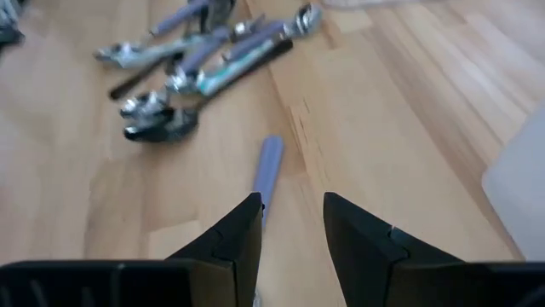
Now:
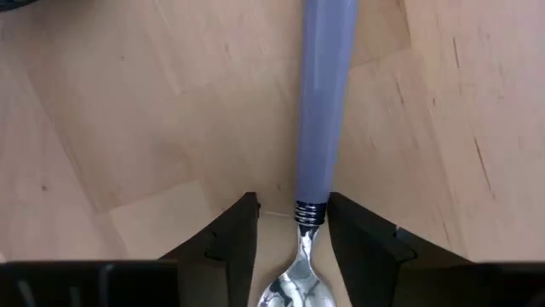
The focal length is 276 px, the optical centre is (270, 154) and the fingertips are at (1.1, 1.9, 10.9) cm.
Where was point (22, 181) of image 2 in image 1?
[114, 216]
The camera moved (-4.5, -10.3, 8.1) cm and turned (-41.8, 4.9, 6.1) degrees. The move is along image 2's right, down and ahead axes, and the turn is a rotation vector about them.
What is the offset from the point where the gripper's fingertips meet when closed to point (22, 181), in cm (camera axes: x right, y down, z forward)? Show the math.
Same point in image 1: (114, 216)
Lens distortion: small
With the camera's turn undone = (114, 216) rotated by (41.8, -4.9, -6.1) degrees = (60, 20)
Disparity in y = 20 − 181 = -161 px
Pixels from centre = 20 − 154 = -134 px
Depth = (focal length × move down − pixels from centre × move ahead) ÷ disparity = (276 × (-10.3) − (-134) × 8.1) ÷ (-161) = (-2842.8 − (-1085.4)) ÷ (-161) = -1757.4 ÷ (-161) = 10.9 cm
Right of the camera = (x − centre x) × depth ÷ focal length = (22 − 270) × 10.9 ÷ 276 = -9.8 cm
Down from the camera = (y − centre y) × depth ÷ focal length = (181 − 154) × 10.9 ÷ 276 = 1.1 cm
From the fingertips = (right, down, depth) − fingertips = (-9.8, 1.1, 10.9) − (1.1, 1.9, 10.9) = (-10.9, -0.8, 0.0) cm
Would the fingertips close on that exact spot? no
